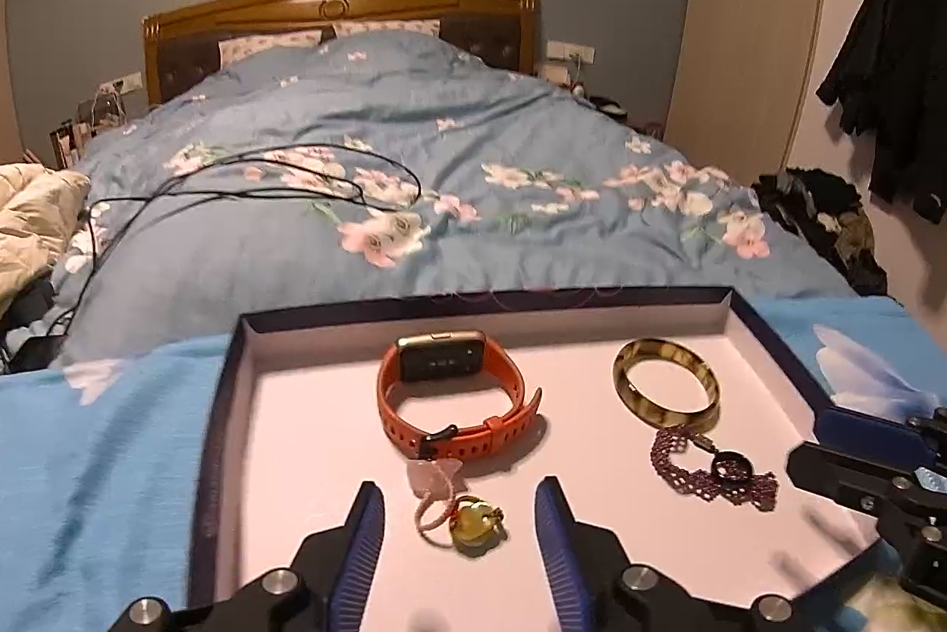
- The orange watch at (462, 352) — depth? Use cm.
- Around 22.1cm.
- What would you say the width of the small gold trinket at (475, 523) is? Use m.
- Around 0.019m.
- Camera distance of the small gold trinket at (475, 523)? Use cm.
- Around 16.5cm.
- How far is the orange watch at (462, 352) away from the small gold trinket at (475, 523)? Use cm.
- Around 8.6cm.
